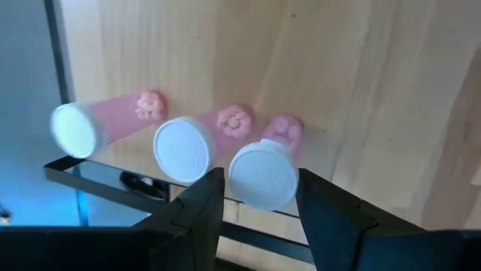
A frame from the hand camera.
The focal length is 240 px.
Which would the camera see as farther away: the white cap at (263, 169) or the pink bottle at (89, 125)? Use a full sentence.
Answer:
Comparing the white cap at (263, 169) with the pink bottle at (89, 125), the object at greater depth is the pink bottle.
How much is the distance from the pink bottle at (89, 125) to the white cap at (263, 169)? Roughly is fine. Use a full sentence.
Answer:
Measured point to point, the pink bottle at (89, 125) and the white cap at (263, 169) are 8cm apart.
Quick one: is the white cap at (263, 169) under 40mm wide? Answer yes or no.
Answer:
yes
